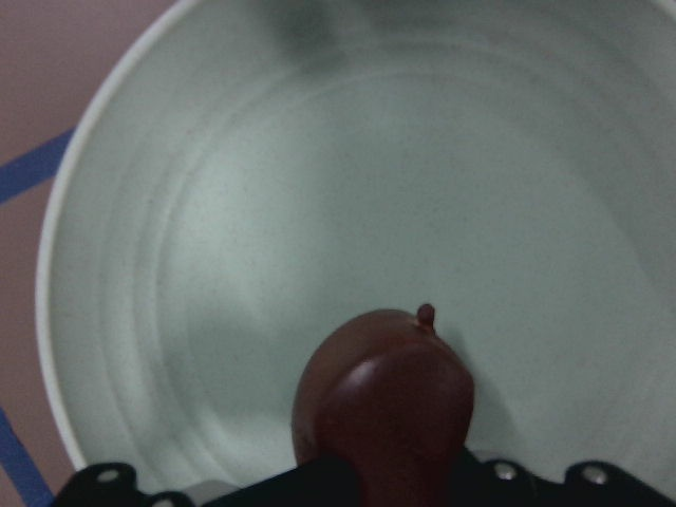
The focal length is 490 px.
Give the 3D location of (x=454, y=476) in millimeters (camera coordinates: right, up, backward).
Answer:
(27, -54, -117)

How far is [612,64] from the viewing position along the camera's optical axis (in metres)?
0.130

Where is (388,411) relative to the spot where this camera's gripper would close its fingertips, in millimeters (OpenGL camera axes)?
(-1, 20, 42)

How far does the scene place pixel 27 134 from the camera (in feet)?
0.471

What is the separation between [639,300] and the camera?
0.476 feet

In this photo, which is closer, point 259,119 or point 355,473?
point 355,473

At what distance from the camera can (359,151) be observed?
142mm

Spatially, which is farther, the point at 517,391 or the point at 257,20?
the point at 517,391

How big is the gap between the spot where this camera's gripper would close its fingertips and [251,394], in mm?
44

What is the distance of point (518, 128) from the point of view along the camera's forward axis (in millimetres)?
141

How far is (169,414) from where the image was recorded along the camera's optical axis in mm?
143

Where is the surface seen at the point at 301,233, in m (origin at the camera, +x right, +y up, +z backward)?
(-0.012, 0.006, -0.144)

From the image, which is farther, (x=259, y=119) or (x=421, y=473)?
(x=259, y=119)

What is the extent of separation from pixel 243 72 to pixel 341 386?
0.086 m

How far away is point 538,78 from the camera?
0.137m

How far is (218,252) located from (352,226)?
0.132 feet

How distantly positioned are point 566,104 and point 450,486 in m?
0.107

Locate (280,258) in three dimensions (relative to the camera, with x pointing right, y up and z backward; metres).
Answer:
(-0.018, -0.002, -0.145)

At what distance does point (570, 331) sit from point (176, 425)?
121 millimetres

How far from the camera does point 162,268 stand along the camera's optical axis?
141 mm

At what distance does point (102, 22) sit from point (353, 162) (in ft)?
0.271

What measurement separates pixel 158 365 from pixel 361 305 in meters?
0.062

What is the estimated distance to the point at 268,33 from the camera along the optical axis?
128mm

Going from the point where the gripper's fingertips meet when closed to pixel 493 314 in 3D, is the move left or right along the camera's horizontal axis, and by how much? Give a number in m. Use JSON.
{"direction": "right", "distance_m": 0.034}
